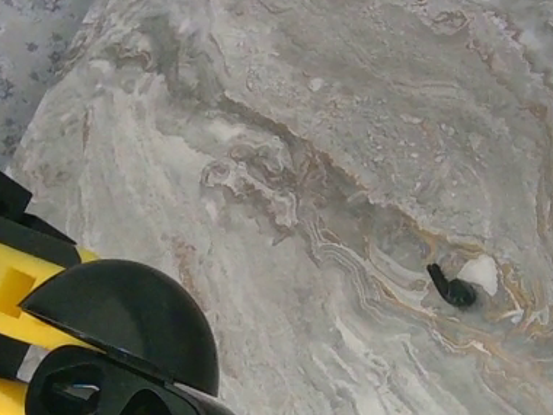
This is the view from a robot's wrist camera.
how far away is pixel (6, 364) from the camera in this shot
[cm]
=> It's roughly 17.6 cm from the lens.
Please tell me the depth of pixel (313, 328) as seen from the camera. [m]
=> Maybe 0.337 m.
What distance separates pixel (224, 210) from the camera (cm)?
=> Close to 41.2 cm.
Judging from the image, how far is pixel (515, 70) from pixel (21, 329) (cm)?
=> roughly 29.0 cm
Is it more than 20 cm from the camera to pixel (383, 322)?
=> Yes.
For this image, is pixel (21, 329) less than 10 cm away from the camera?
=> No.
